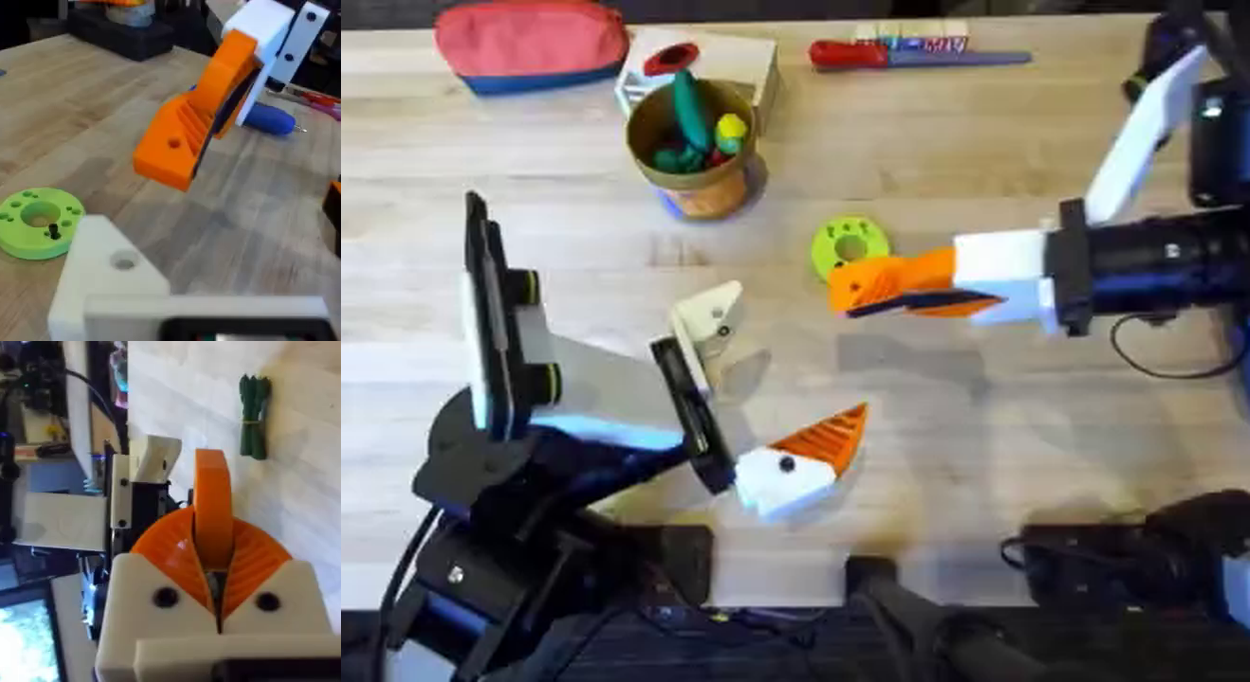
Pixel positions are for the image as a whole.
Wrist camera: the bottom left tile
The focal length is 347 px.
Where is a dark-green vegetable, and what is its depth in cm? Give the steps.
Location: (253, 416)
Endpoints: (255, 376), (255, 458)
Size in the image = 458 - 376 = 82 px
True size ~ 9.5 cm
Depth = focal length * true size / size in the image = 347 * 9.5 / 82 = 40.2 cm
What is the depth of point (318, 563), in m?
0.369
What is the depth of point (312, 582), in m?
0.153
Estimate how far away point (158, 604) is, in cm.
14.1
